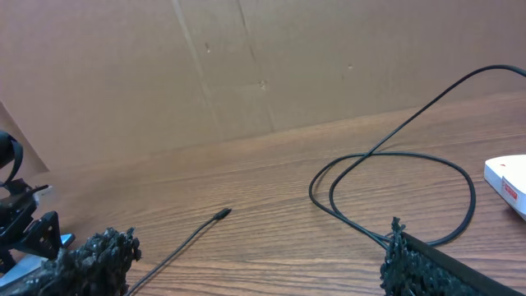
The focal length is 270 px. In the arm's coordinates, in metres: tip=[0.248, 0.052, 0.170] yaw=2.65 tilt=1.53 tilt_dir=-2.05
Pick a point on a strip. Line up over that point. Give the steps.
Strip: pixel (510, 177)
Going straight down, the gripper lands: below the picture
Gap right in the picture ≈ 0.233 m
Gap up in the picture ≈ 0.169 m
Picture right, in the arm's axes = (cos(yaw), sin(yaw)) = (cos(2.65), sin(2.65)) = (-0.882, 0.472)
Picture up, in the arm's axes = (-sin(yaw), cos(yaw)) = (-0.472, -0.882)
Move = gap right * picture right + gap up * picture up = 0.233 * (-0.882, 0.472) + 0.169 * (-0.472, -0.882) = (-0.285, -0.039) m
Target = tip + move = (0.248, 0.052) + (-0.285, -0.039) = (-0.037, 0.013) m
Distance to move = sqrt((-0.285)^2 + (-0.039)^2) = 0.288 m
Lined up to begin with (within 0.02 m)? 0.288 >= 0.02, so no
